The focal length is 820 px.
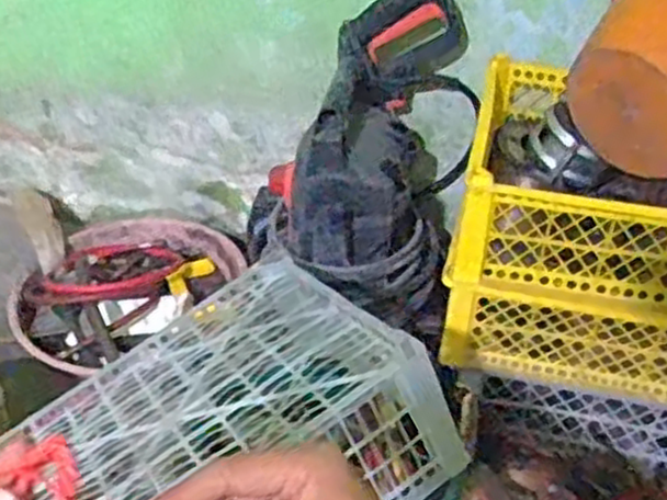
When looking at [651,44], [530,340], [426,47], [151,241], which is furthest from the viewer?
[151,241]

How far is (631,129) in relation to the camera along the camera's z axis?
90.5 centimetres

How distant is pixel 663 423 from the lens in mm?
1008

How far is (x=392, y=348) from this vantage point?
72.5 cm

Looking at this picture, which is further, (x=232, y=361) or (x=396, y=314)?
(x=396, y=314)

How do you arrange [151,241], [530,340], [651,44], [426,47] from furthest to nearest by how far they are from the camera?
[151,241] → [426,47] → [530,340] → [651,44]

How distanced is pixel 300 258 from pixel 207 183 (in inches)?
15.53

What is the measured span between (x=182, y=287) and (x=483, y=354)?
1.586ft

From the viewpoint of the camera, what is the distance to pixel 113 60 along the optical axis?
4.057 ft

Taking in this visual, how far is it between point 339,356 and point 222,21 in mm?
607

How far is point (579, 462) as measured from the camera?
107.2 cm

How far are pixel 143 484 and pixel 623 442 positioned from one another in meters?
0.635

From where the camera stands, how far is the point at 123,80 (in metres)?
1.254

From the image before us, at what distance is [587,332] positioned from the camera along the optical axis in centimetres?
94.0

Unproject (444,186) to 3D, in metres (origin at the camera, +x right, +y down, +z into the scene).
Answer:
(0.166, -0.093, 1.225)

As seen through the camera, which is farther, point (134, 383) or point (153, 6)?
point (153, 6)

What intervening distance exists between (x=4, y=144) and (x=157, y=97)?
28.5cm

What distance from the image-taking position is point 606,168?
3.067ft

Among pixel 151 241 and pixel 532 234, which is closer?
pixel 532 234

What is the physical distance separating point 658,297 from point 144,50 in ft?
2.593

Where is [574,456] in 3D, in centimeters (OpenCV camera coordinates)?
(32.0, 27.5, 107.3)

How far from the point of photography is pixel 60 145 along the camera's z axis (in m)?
1.325

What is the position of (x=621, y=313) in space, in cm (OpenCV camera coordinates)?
(32.0, 7.0, 90.3)
